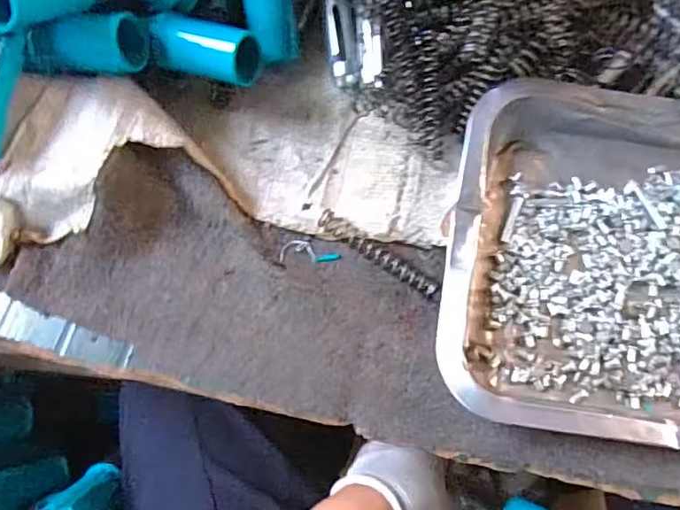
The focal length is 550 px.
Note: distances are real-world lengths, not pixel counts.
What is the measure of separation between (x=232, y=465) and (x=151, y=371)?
0.135 m

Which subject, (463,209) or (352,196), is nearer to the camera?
(463,209)

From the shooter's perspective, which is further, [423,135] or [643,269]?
[423,135]

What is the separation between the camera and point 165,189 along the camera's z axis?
0.324 metres

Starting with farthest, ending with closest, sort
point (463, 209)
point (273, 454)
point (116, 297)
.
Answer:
point (273, 454), point (116, 297), point (463, 209)

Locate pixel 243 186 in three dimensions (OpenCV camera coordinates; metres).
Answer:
(-0.056, -0.041, 0.329)

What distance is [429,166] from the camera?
331mm

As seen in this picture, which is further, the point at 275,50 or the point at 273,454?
the point at 273,454

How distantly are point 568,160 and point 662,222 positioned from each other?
0.207 ft

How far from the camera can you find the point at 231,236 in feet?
1.047

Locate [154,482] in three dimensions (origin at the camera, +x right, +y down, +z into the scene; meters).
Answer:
(-0.134, 0.165, 0.408)

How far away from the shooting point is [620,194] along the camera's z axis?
1.003 feet

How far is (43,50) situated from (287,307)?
0.634 feet

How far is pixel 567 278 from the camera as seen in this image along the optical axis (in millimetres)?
295

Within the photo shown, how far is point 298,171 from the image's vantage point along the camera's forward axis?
333 mm

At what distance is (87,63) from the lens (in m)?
0.316

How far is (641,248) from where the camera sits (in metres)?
0.299

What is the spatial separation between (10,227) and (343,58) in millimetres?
213

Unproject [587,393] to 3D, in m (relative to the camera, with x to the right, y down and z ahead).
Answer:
(0.128, 0.072, 0.274)

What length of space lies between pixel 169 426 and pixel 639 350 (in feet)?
1.040

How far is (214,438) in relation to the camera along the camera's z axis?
40.3cm

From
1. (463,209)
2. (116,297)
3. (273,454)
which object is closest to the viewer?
(463,209)

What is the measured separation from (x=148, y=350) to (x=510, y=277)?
0.201 meters
